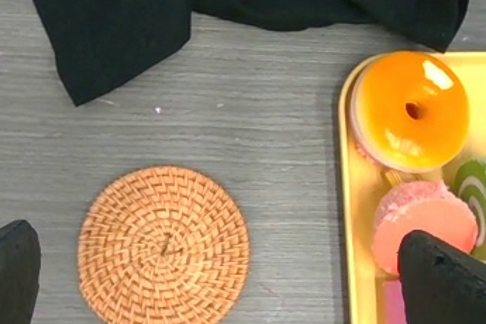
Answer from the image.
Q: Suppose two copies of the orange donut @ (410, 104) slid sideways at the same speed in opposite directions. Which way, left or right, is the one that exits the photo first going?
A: right
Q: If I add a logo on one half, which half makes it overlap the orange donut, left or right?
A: right
